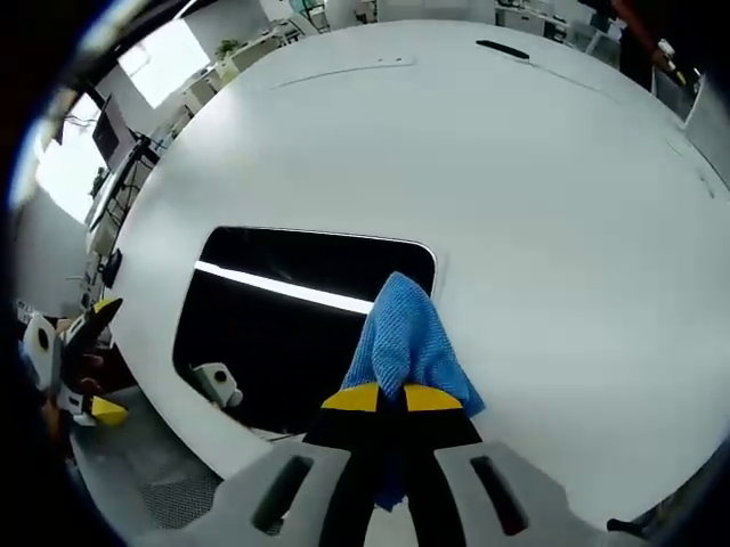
the round white table at pixel 548,205 camera depth - 6.0 in
the blue cleaning cloth at pixel 402,342 distance from lens - 3.9 in
the spot at pixel 485,97 depth - 8.4 in
viewer distance to the spot at pixel 499,222 - 6.2 in
nearer of the spot at pixel 540,443 and the spot at pixel 527,228 - The spot at pixel 540,443
further back: the spot at pixel 311,303 or the spot at pixel 283,199 - The spot at pixel 283,199
